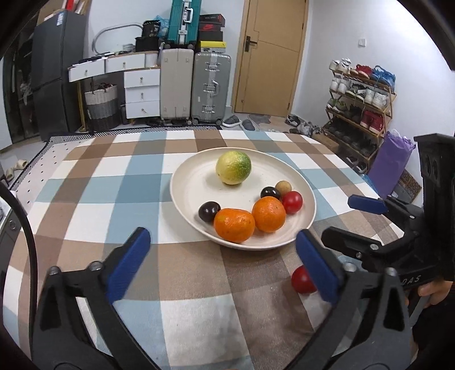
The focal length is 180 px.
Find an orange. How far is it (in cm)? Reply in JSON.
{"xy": [269, 213], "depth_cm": 17.8}
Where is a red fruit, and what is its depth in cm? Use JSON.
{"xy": [302, 284], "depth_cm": 12.6}
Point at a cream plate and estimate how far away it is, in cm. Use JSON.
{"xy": [196, 184], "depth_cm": 25.1}
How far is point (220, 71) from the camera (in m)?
1.401
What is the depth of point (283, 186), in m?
0.236
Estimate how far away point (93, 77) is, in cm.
135.5
